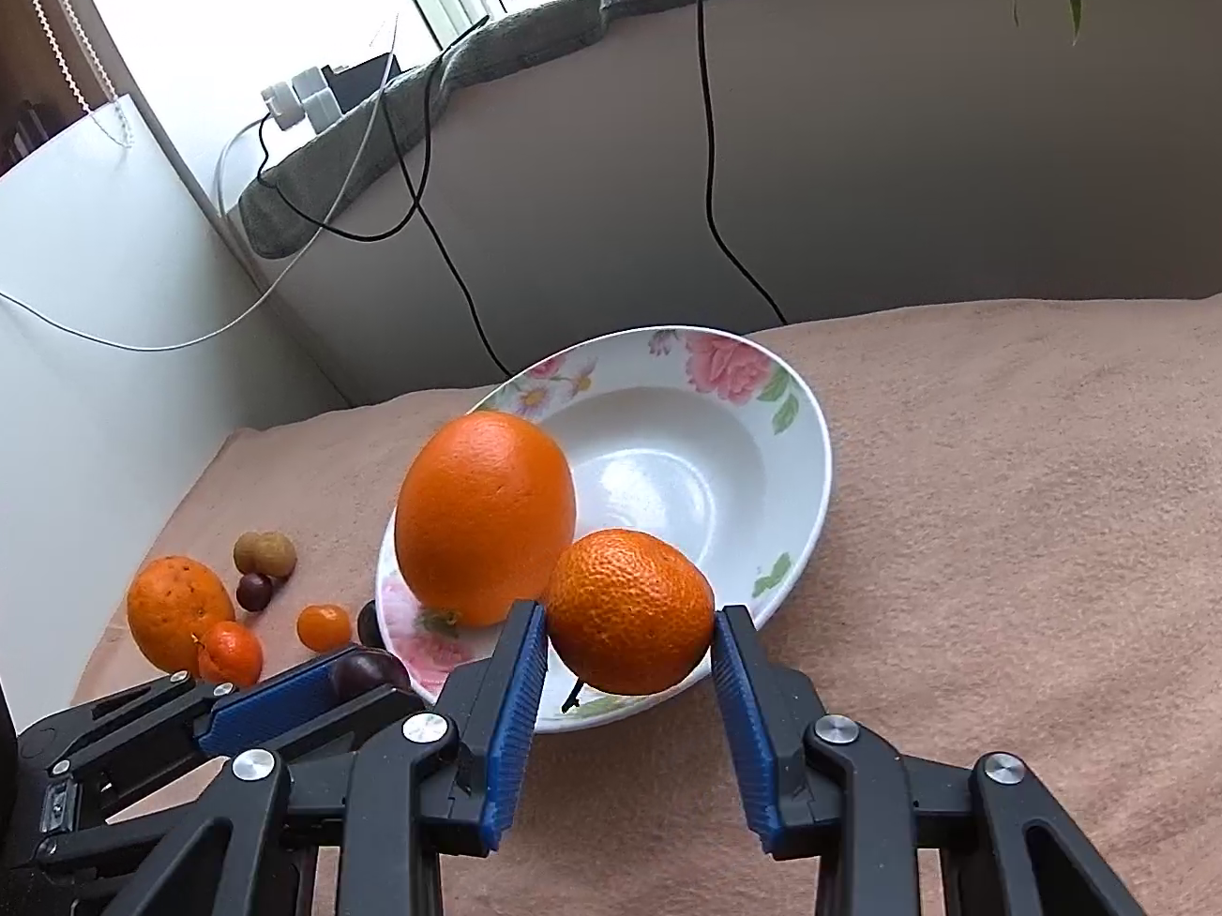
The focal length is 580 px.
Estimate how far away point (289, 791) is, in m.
0.063
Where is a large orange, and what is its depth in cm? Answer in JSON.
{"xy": [484, 527], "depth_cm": 17.4}
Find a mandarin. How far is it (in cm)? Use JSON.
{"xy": [631, 610], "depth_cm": 10.9}
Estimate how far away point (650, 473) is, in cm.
23.3
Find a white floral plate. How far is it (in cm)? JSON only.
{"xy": [796, 415], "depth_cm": 19.0}
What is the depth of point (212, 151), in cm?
43.1
